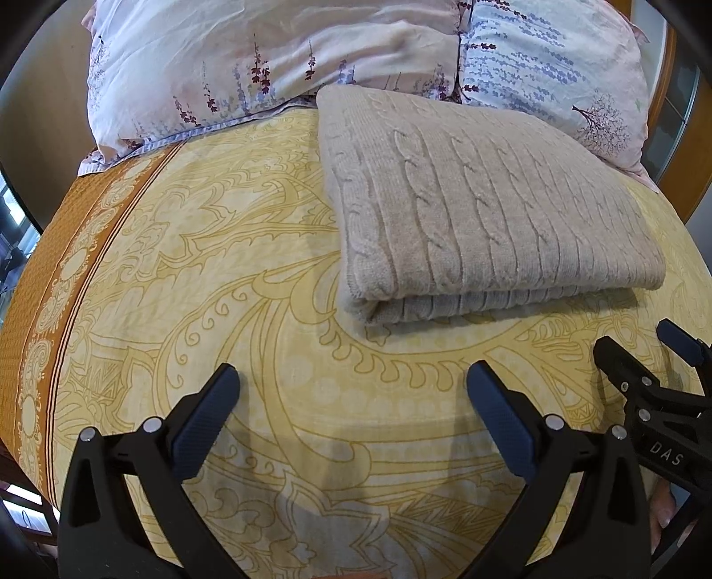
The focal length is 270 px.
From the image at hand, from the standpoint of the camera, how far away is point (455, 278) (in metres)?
0.097

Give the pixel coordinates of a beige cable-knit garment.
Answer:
(484,209)

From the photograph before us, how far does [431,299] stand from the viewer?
11.2cm

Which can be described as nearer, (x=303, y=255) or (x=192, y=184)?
(x=303, y=255)

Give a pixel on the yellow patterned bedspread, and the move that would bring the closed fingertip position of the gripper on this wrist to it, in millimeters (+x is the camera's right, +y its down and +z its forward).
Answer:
[213,276], offset (-79, -43, 9)

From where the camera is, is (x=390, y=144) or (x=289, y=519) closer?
(x=289, y=519)

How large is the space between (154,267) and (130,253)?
0.041 metres

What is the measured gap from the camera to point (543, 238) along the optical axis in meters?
0.100

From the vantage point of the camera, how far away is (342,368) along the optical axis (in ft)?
0.372

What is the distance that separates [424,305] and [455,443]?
0.199 feet

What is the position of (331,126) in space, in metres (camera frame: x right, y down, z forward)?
(-0.013, -0.090, 0.131)

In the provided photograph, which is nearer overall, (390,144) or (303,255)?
(390,144)

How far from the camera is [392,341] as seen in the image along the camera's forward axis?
4.73 inches

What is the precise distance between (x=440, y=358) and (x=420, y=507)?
0.218 ft

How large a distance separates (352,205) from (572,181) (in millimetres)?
146

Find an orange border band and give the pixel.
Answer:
(58,285)

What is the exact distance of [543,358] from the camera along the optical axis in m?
0.112

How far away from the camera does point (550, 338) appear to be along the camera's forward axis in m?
0.118

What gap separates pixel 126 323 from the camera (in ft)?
0.401

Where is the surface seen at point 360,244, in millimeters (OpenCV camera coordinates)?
(2, -16, 95)
